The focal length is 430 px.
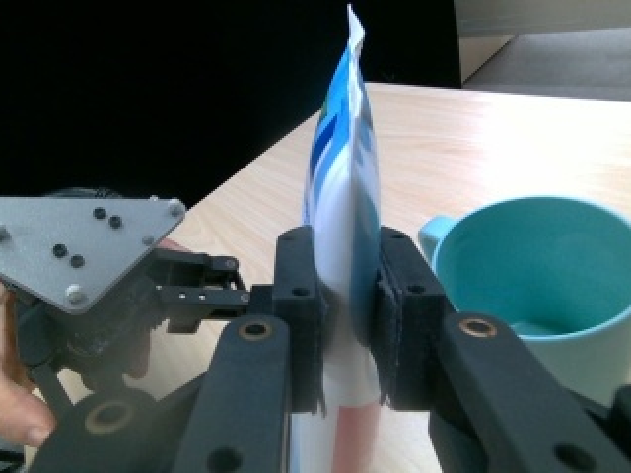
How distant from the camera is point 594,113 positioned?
40.6cm

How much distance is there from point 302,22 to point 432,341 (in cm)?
143.1

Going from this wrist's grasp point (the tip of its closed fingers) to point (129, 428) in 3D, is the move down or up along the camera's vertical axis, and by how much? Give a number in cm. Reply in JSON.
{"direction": "down", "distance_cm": 1.8}

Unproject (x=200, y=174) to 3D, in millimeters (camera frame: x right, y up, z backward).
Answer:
(-351, 189, -1291)

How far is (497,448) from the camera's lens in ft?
0.172

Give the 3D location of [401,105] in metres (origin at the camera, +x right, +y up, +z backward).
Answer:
(0.112, 0.173, -0.568)

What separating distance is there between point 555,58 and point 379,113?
1.556 meters

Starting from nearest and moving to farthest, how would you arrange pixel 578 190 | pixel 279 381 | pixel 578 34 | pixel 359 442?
pixel 279 381
pixel 359 442
pixel 578 190
pixel 578 34

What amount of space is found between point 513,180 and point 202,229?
1.164 feet

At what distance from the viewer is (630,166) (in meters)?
0.343

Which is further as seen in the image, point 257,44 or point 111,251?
point 257,44

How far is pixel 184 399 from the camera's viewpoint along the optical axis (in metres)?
0.063

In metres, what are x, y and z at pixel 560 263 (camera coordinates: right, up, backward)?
(0.132, -0.014, -0.235)

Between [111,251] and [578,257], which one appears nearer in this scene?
[111,251]

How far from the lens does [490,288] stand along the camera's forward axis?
0.256 meters

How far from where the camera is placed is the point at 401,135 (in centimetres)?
51.4

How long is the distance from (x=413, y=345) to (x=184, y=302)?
161 mm

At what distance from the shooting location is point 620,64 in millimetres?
1538

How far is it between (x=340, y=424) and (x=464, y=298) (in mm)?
171

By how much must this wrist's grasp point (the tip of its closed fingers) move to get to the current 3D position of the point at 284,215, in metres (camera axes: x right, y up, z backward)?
(-0.040, 0.030, -0.371)

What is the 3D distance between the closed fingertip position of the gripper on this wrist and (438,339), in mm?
42

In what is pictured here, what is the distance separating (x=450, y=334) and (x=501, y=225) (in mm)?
179

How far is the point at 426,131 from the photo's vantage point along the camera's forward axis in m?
0.495

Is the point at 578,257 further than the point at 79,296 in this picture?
Yes

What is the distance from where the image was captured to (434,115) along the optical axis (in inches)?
20.27

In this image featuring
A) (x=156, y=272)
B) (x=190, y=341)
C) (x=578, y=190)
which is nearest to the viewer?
(x=156, y=272)

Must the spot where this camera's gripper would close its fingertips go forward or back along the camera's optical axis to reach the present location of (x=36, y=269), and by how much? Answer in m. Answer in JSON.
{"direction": "forward", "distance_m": 0.043}
